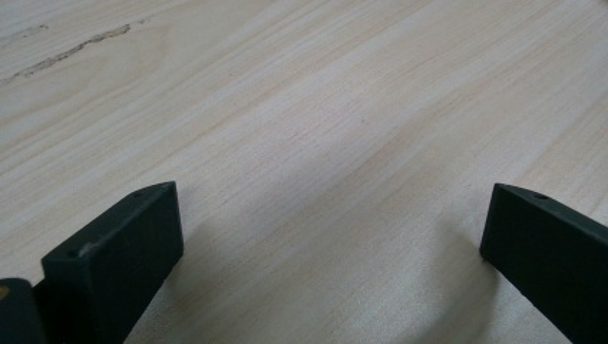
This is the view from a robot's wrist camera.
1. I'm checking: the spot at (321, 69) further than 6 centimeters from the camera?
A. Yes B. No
A
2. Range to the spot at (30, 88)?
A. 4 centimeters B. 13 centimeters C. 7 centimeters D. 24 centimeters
B
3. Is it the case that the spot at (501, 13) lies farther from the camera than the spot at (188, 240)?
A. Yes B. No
A
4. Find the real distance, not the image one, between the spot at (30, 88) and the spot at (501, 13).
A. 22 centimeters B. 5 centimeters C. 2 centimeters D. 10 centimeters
A
